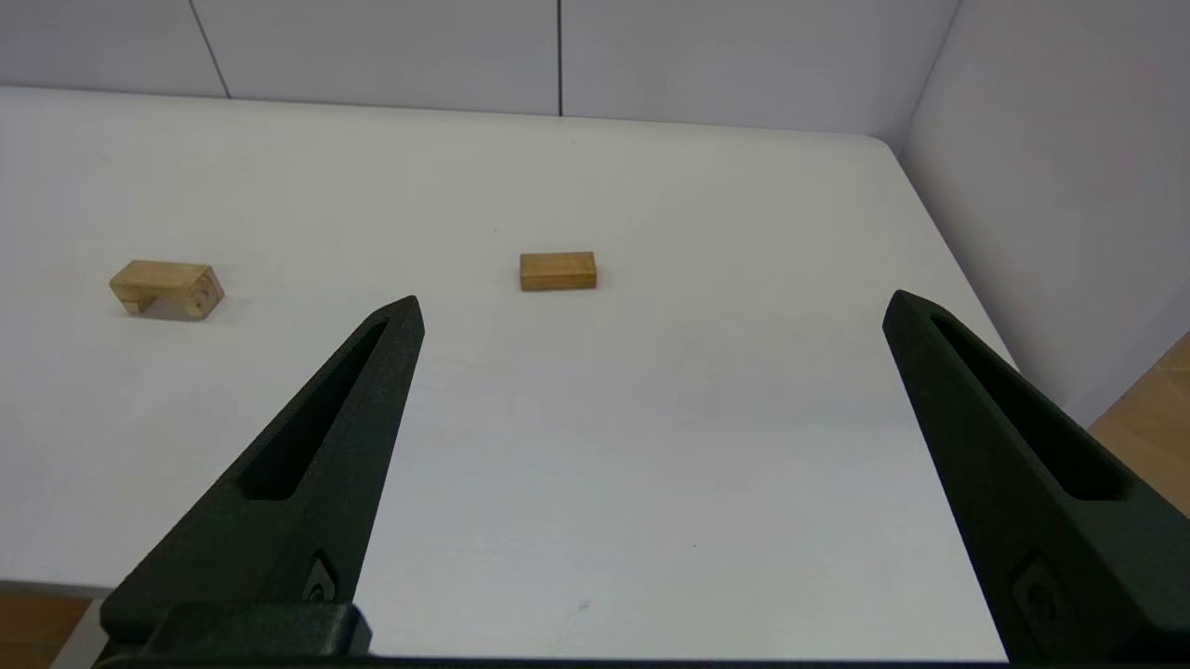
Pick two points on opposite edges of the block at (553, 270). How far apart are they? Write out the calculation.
True size ~ 5.6 cm
Edge pixels: (521, 272), (595, 269)
Size in the image = sqrt((595 - 521)**2 + (272 - 269)**2) = 74 px
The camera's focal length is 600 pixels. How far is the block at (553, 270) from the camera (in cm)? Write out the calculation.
Distance from the camera = focal length * true size / size in the image = 600 * 5.6 / 74 = 45.4 cm
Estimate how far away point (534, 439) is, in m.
0.35
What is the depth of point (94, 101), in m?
0.70
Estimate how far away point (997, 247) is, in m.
0.49
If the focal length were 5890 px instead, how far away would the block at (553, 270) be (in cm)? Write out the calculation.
Distance from the camera = focal length * true size / size in the image = 5890 * 5.6 / 74 = 445.7 cm
